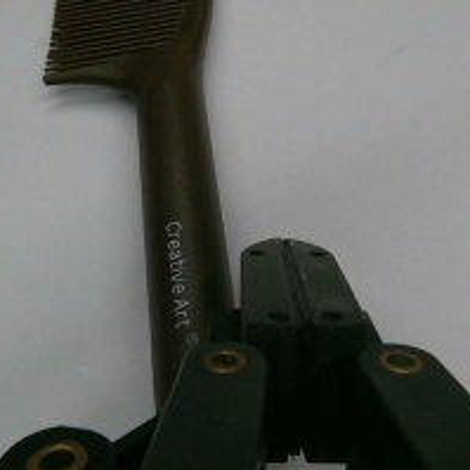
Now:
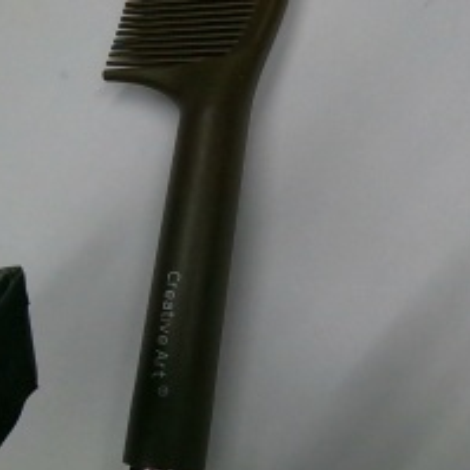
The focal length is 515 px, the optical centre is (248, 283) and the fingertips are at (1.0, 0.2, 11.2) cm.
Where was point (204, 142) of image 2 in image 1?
[171, 107]
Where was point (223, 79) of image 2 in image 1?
[175, 56]
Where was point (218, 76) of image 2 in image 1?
[170, 55]
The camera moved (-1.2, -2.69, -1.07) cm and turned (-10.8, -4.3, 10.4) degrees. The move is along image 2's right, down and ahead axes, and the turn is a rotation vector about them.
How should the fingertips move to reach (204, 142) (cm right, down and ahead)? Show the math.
In image 1: (171, 107)
Lens distortion: small
Without the rotation = (171, 107) rotated by (10.8, 4.3, -10.4) degrees = (163, 8)
Parallax in y = 8 − 142 = -134 px
Pixels from centre = 8 − 283 = -275 px
Depth = (focal length × move down − pixels from centre × move ahead) ÷ parallax = (515 × (-2.69) − (-275) × (-1.07)) ÷ (-134) = (-1385.35 − 294.25) ÷ (-134) = -1679.6 ÷ (-134) = 12.5 cm
Right of the camera = (x − centre x) × depth ÷ focal length = (204 − 248) × 12.5 ÷ 515 = -1.1 cm
Down from the camera = (y − centre y) × depth ÷ focal length = (142 − 283) × 12.5 ÷ 515 = -3.4 cm
From the fingertips = (right, down, depth) − fingertips = (-1.1, -3.4, 12.5) − (1.0, 0.2, 11.2) = (-2.1, -3.6, 1.3) cm
Is that point where the fingertips would close? no
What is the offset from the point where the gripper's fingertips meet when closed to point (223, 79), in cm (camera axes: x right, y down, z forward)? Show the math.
In image 1: (175, 56)
Lens distortion: small
Without the rotation = (175, 56) rotated by (10.8, 4.3, -10.4) degrees = (156, -52)
Parallax in y = -52 − 79 = -131 px
Pixels from centre = -52 − 283 = -335 px
Depth = (focal length × move down − pixels from centre × move ahead) ÷ parallax = (515 × (-2.69) − (-335) × (-1.07)) ÷ (-131) = (-1385.35 − 358.45) ÷ (-131) = -1743.8 ÷ (-131) = 13.3 cm
Right of the camera = (x − centre x) × depth ÷ focal length = (223 − 248) × 13.3 ÷ 515 = -0.6 cm
Down from the camera = (y − centre y) × depth ÷ focal length = (79 − 283) × 13.3 ÷ 515 = -5.3 cm
From the fingertips = (right, down, depth) − fingertips = (-0.6, -5.3, 13.3) − (1.0, 0.2, 11.2) = (-1.6, -5.5, 2.1) cm
Is that point where the fingertips would close? no
